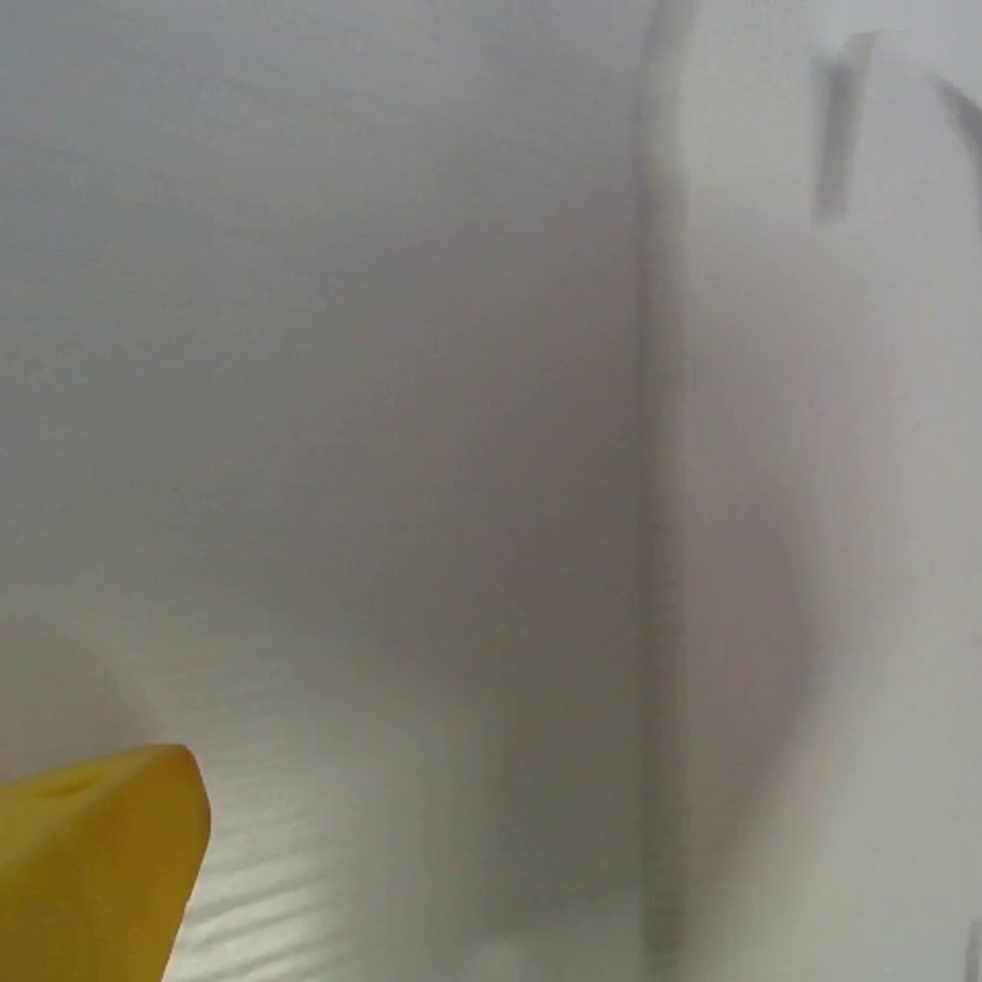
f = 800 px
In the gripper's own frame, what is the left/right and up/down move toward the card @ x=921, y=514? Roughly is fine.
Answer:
right 0.08 meters, down 0.03 meters
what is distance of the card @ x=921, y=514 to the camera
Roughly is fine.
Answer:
roughly 0.22 meters
